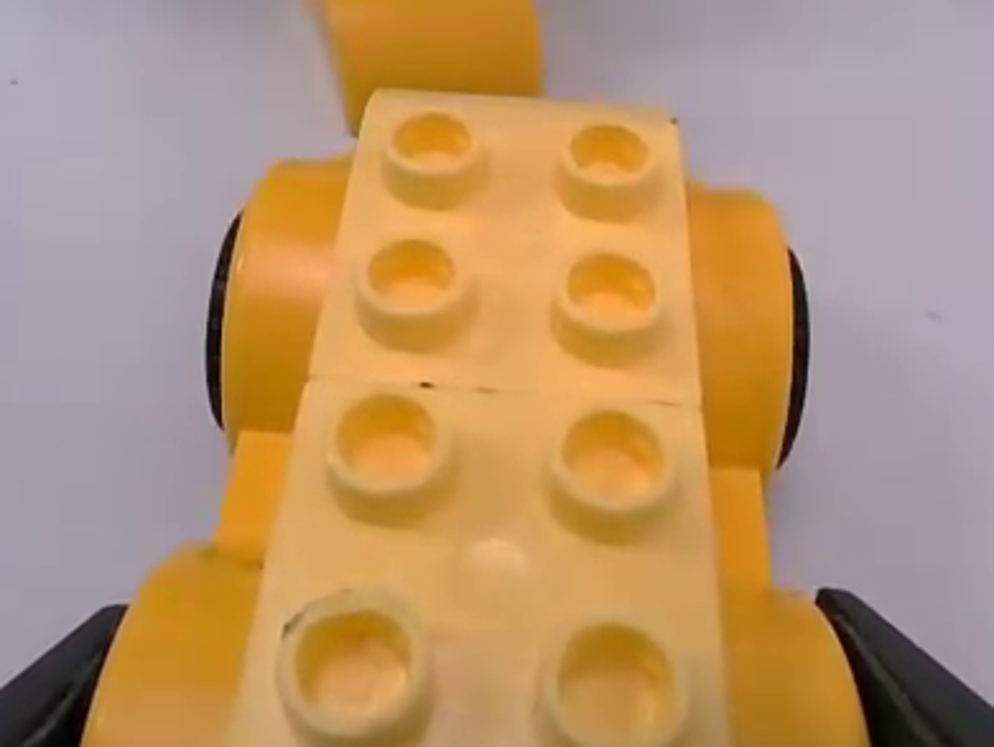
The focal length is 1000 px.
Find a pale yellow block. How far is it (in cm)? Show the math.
Location: (442, 559)
Edges: (253, 636), (720, 636)
Apparent span = 720 − 253 = 467 px
Actual span ≈ 3.1 cm
Depth = focal length × actual span / apparent span = 1000 × 3.1 / 467 = 6.6 cm
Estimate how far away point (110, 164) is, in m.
0.150
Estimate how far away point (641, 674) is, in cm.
6.4
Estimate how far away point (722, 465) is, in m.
0.095
